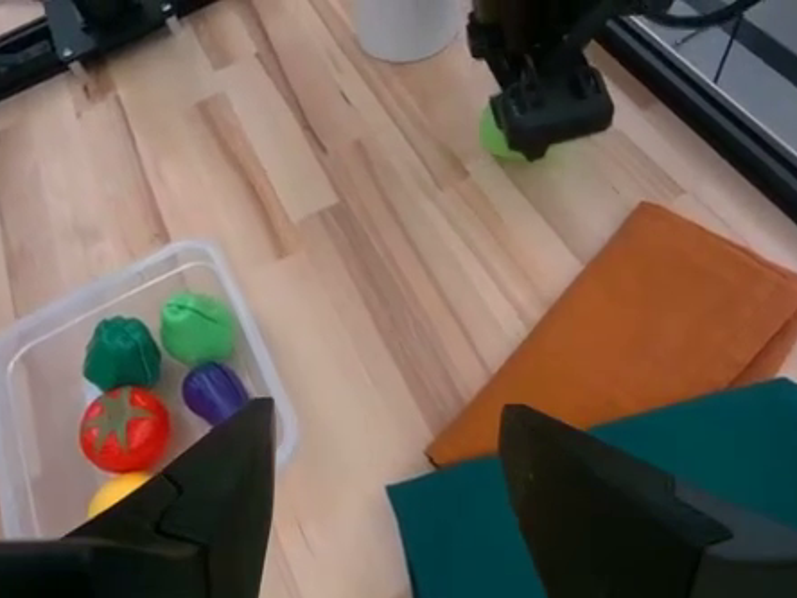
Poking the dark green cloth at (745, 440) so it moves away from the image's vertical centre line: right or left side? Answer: Left
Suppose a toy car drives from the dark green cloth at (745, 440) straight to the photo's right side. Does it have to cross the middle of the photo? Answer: No
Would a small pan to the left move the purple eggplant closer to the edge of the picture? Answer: No
